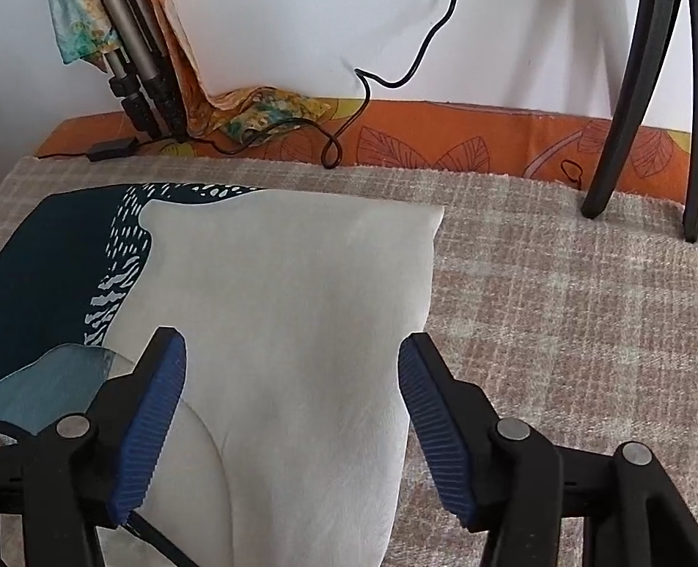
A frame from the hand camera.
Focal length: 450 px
Query: What's the camera depth reading for the small black tripod at (x=660, y=55)?
Result: Around 16.9cm.
Query: From the camera, how far is pixel (x=170, y=512)?
Result: Around 15.8cm.
Query: Pixel (x=494, y=202): more than 20cm from the lens or not?
Result: Yep.
Query: Pixel (x=170, y=512) from the small black tripod at (x=660, y=55), distance?
Result: Around 31.0cm.
Query: Could you tell me how far apart pixel (x=494, y=202) and pixel (x=467, y=174) really are?
Result: Around 3.1cm.
